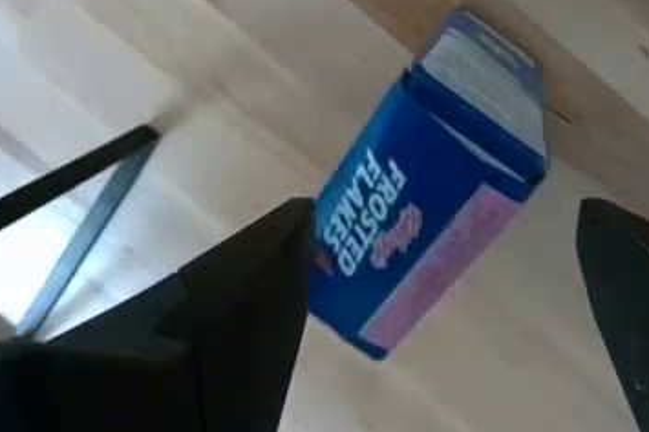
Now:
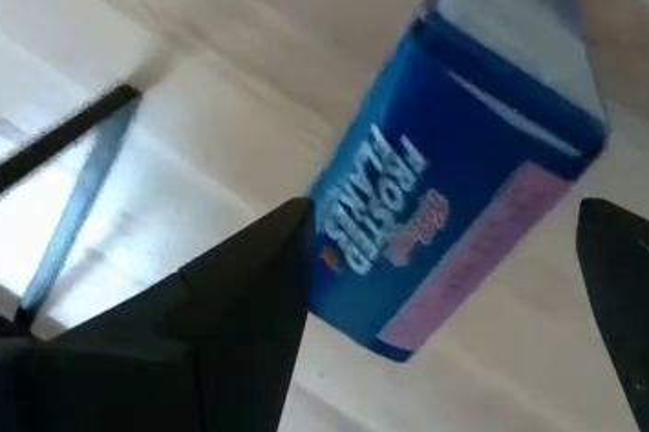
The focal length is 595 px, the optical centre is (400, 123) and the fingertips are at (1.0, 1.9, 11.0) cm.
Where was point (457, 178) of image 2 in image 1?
[430, 194]
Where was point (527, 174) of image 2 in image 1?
[484, 195]
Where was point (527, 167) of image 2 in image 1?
[484, 188]
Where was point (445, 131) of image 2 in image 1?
[422, 156]
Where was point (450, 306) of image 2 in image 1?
[421, 308]
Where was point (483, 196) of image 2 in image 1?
[450, 211]
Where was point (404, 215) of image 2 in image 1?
[387, 224]
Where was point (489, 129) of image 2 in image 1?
[456, 156]
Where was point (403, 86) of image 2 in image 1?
[392, 119]
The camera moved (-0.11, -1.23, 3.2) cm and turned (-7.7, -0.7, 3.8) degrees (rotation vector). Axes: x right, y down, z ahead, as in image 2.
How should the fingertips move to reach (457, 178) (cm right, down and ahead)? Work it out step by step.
In image 1: (430, 194)
Lens distortion: small
Without the rotation = (430, 194) rotated by (7.7, 0.7, -3.8) degrees = (439, 111)
Parallax in y = 111 − 178 = -67 px
Pixels from centre = 111 − 123 = -12 px
Depth = (focal length × move down − pixels from centre × move ahead) ÷ parallax = (595 × (-1.23) − (-12) × 3.2) ÷ (-67) = (-731.85 − (-38.4)) ÷ (-67) = -693.45 ÷ (-67) = 10.4 cm
Right of the camera = (x − centre x) × depth ÷ focal length = (457 − 400) × 10.4 ÷ 595 = 1.0 cm
Down from the camera = (y − centre y) × depth ÷ focal length = (178 − 123) × 10.4 ÷ 595 = 1.0 cm
From the fingertips = (right, down, depth) − fingertips = (1.0, 1.0, 10.4) − (1.0, 1.9, 11.0) = (0.0, -0.9, -0.6) cm
Would the fingertips close on that exact spot? maybe
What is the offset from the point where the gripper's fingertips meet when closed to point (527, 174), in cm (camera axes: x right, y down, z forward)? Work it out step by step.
In image 1: (484, 195)
Lens distortion: small
Without the rotation = (484, 195) rotated by (7.7, 0.7, -3.8) degrees = (493, 109)
Parallax in y = 109 − 174 = -65 px
Pixels from centre = 109 − 123 = -14 px
Depth = (focal length × move down − pixels from centre × move ahead) ÷ parallax = (595 × (-1.23) − (-14) × 3.2) ÷ (-65) = (-731.85 − (-44.8)) ÷ (-65) = -687.05 ÷ (-65) = 10.6 cm
Right of the camera = (x − centre x) × depth ÷ focal length = (527 − 400) × 10.6 ÷ 595 = 2.3 cm
Down from the camera = (y − centre y) × depth ÷ focal length = (174 − 123) × 10.6 ÷ 595 = 0.9 cm
From the fingertips = (right, down, depth) − fingertips = (2.3, 0.9, 10.6) − (1.0, 1.9, 11.0) = (1.3, -1.0, -0.4) cm
Would the fingertips close on that exact spot? maybe
